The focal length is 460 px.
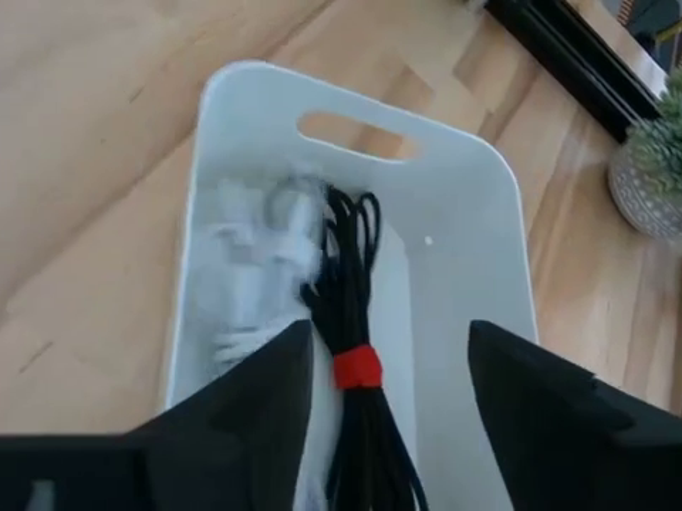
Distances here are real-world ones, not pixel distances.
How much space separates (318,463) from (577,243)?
0.262 meters

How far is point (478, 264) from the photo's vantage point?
0.702ft

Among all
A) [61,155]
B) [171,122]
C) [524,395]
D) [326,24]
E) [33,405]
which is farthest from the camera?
[326,24]

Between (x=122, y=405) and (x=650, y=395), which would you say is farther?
(x=650, y=395)

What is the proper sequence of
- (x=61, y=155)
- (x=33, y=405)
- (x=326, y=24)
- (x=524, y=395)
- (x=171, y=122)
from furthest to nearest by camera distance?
(x=326, y=24)
(x=171, y=122)
(x=61, y=155)
(x=33, y=405)
(x=524, y=395)

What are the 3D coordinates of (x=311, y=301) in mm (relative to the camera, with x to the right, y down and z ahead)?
(-13, 22, 214)

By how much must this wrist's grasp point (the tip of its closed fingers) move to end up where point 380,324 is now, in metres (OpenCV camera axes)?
(0.007, 0.017, 0.130)

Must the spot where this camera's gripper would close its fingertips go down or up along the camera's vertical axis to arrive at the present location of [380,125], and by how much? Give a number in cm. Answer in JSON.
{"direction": "up", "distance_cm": 7.3}

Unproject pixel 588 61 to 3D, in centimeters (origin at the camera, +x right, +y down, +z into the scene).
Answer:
(22.8, -17.8, 41.2)

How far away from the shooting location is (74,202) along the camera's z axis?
19.7cm

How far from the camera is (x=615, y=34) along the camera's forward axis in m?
0.481

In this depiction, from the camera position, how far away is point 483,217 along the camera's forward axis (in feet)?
0.704

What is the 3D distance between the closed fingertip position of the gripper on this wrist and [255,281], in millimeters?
105

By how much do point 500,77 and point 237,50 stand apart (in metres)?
0.220

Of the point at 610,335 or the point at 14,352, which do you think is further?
the point at 610,335

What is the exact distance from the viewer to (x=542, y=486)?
0.073 metres

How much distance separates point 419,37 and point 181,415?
1.125 ft

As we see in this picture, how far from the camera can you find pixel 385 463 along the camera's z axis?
187 millimetres

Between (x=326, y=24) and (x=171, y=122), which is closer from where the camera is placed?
(x=171, y=122)

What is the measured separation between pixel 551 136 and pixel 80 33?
13.34 inches

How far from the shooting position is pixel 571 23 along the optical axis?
0.418 metres

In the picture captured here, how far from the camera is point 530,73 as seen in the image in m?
0.394

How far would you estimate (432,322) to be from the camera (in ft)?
0.767

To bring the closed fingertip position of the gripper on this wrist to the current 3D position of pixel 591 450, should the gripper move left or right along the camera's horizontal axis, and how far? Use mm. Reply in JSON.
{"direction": "right", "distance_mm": 20}

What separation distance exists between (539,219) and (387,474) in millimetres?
228

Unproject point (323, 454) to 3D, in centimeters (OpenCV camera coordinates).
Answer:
(-0.7, 8.6, 19.7)
